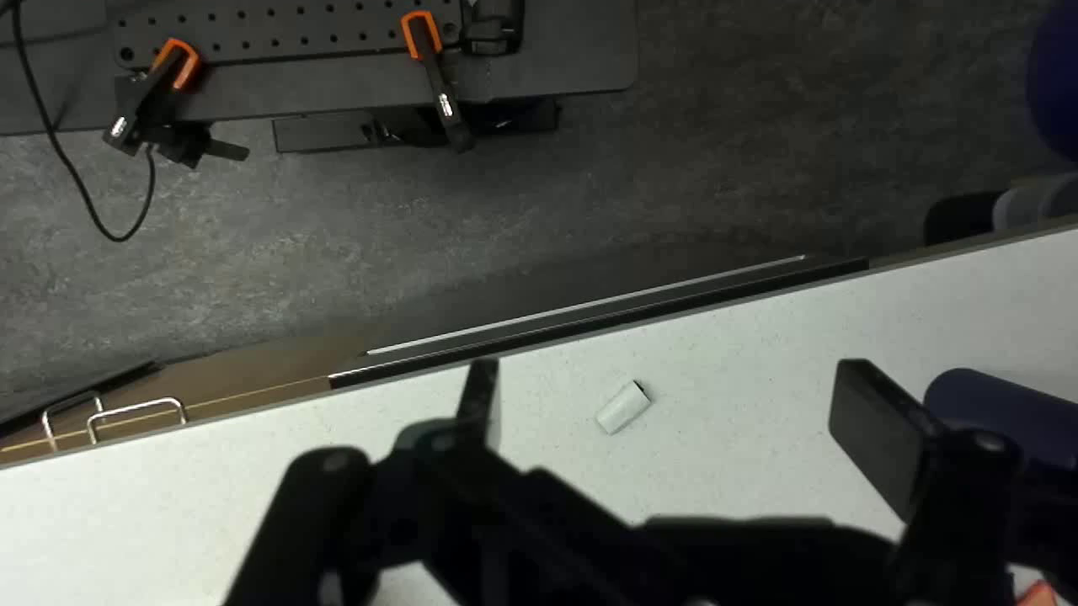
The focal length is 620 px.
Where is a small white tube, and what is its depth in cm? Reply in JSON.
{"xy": [624, 406], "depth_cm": 60.4}
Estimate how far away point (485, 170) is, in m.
1.518
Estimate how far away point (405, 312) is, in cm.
155.3
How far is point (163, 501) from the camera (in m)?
0.611
